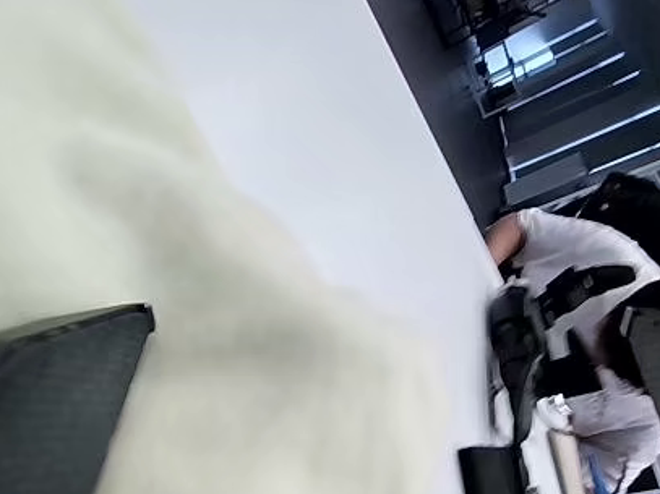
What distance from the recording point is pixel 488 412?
0.377 metres

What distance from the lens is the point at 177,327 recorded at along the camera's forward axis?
4.47 inches

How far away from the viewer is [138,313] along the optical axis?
89mm

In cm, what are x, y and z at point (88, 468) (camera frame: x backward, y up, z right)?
(-8.1, -3.5, -3.8)

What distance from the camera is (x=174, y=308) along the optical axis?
4.54 inches

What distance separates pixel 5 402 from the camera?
6.3 centimetres

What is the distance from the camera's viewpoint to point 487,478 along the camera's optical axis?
29.4 centimetres

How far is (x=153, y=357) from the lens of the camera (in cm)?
10.5

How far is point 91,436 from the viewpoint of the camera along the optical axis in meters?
0.081

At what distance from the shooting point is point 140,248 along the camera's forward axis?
0.116m
